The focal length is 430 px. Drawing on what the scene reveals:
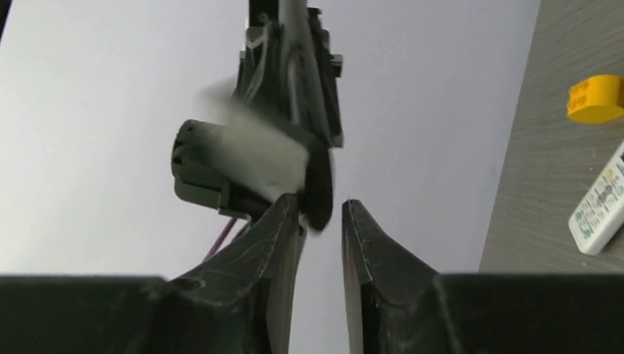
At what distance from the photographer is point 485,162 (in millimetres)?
766

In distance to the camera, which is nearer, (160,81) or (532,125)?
(532,125)

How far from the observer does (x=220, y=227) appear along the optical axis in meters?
0.782

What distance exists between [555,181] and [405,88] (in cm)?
33.0

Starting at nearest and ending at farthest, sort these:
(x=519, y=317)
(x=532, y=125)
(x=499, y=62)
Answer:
1. (x=519, y=317)
2. (x=532, y=125)
3. (x=499, y=62)

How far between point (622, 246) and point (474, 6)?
54.0 centimetres

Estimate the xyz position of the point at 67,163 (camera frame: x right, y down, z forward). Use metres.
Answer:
(-0.445, -0.025, 0.802)

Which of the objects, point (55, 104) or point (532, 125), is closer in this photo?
point (532, 125)

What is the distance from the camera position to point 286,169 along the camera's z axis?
15.0 centimetres

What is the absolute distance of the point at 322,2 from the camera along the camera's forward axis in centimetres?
78.2

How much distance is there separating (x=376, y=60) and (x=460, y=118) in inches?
7.28

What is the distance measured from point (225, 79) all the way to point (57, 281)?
0.787 meters

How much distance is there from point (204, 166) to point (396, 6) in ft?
1.860

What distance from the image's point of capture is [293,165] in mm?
147

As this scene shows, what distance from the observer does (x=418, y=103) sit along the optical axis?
2.536 ft

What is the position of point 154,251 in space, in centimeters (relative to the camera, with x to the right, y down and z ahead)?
(-28.2, 13.2, 79.4)

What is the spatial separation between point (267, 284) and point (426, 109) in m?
0.738

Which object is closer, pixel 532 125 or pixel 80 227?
pixel 532 125

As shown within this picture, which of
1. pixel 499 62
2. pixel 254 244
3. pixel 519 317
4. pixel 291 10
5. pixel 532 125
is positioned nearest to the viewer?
pixel 519 317

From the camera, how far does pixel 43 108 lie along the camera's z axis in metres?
0.803

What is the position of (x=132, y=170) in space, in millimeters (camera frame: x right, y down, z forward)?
(-324, -12, 796)

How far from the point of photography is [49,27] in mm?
801

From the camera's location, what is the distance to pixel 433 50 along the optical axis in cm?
77.1
